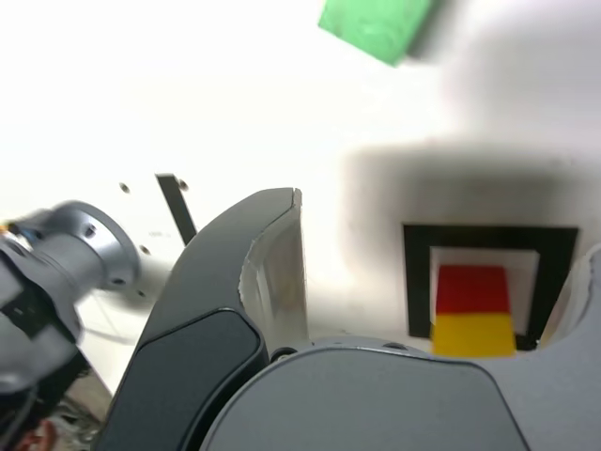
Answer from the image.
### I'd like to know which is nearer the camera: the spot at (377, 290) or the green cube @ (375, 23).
green cube @ (375, 23)

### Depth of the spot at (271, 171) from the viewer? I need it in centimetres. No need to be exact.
25

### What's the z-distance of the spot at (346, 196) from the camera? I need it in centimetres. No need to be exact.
24

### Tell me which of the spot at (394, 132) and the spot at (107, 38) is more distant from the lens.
spot at (107, 38)

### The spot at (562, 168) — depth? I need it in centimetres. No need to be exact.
19

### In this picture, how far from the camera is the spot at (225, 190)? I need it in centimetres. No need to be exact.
28

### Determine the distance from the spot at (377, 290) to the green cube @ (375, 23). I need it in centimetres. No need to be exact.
19

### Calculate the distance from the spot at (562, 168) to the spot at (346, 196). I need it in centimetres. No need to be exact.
12

